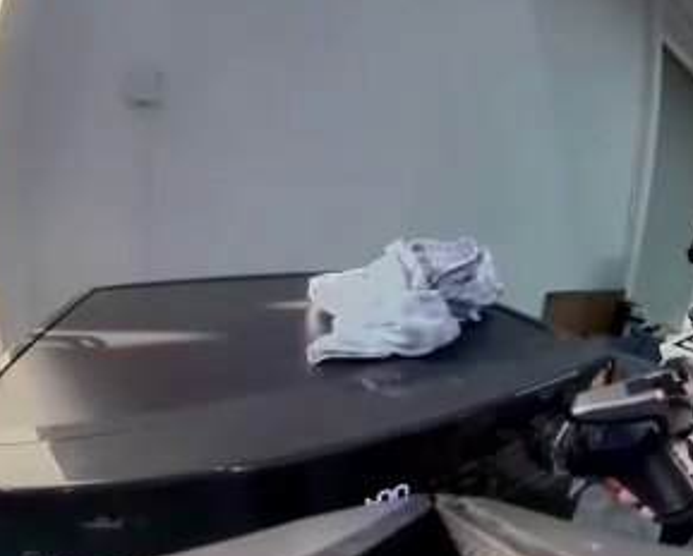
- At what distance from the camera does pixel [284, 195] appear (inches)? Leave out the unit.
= 35.0
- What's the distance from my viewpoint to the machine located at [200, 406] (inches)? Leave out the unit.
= 9.1
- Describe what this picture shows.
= A crumpled, pale piece of fabric lies on a dark, shiny flat surface in front of a plain light wall, with parts of robotic equipment at the lower right.
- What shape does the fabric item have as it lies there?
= It is an irregular, crumpled heap with folds.
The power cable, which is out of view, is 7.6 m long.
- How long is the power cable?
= The power cable is 7.6 m long.
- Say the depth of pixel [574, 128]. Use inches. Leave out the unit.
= 45.8
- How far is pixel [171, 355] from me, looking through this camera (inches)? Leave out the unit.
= 12.4
